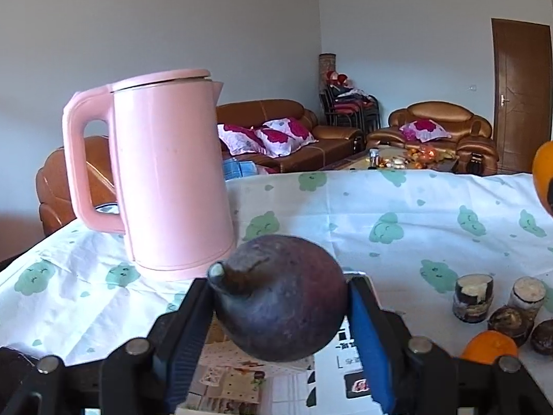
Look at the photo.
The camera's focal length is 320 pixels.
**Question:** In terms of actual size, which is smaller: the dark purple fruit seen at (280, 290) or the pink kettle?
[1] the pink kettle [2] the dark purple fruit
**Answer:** 2

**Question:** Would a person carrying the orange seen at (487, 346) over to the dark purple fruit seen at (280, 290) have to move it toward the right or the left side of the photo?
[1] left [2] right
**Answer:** 1

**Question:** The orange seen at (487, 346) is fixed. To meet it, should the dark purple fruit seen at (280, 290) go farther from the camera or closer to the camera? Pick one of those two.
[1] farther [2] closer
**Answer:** 1

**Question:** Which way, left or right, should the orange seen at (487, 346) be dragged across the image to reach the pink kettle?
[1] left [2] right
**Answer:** 1

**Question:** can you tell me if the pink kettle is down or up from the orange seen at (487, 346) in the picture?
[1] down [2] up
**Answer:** 2

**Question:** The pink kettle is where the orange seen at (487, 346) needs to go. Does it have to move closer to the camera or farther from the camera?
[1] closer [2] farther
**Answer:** 2

